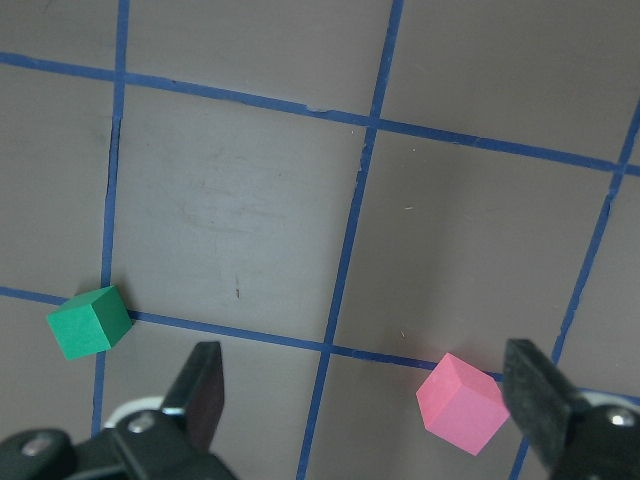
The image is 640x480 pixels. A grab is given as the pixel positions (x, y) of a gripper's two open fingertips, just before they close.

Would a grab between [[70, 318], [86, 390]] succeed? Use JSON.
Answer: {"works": false, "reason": "finger_hits_object"}

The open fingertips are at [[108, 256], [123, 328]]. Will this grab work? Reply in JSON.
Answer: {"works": false, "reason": "finger_hits_object"}

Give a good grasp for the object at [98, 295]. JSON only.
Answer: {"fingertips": [[85, 283], [100, 352]]}

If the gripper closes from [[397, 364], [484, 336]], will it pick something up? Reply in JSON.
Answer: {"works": false, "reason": "misses"}

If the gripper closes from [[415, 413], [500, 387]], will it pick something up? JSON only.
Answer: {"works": true}

